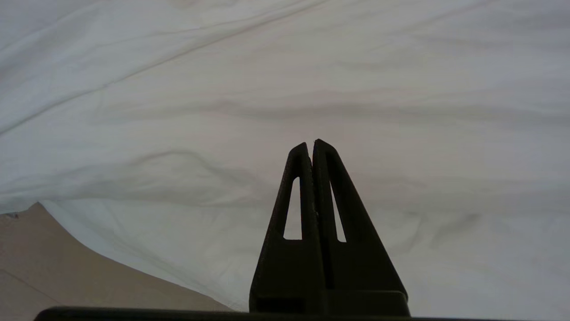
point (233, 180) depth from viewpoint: 26.1 centimetres
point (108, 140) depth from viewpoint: 26.3 centimetres
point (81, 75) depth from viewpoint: 27.1 centimetres
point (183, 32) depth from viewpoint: 27.8 centimetres
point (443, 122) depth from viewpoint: 25.8 centimetres
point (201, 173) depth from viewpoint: 26.1 centimetres
